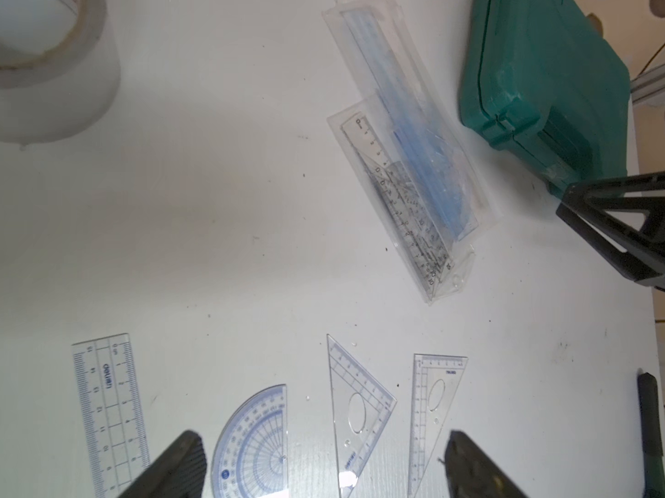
In this image, how far are the gripper's fingertips from the tape roll at <34, 98>?
(a) 18.5 cm (b) 5.3 cm (c) 2.8 cm (d) 9.9 cm
Answer: (a) 18.5 cm
Is the gap between the fingertips and the ruler at <101, 357> smaller than 20 cm?
(a) Yes (b) No
Answer: (a) Yes
What left/right and up/down correction puts the green case at <547, 84> dead ahead of the jaws?
(a) 22.2 cm left, 10.8 cm down (b) 22.2 cm left, 10.8 cm up (c) 22.2 cm right, 10.8 cm up (d) 22.2 cm right, 10.8 cm down
Answer: (c) 22.2 cm right, 10.8 cm up
If the gripper moves 20 cm in the direction it points, is it still short of the green case at <547, 84>, or not?
(a) No (b) Yes
Answer: (b) Yes
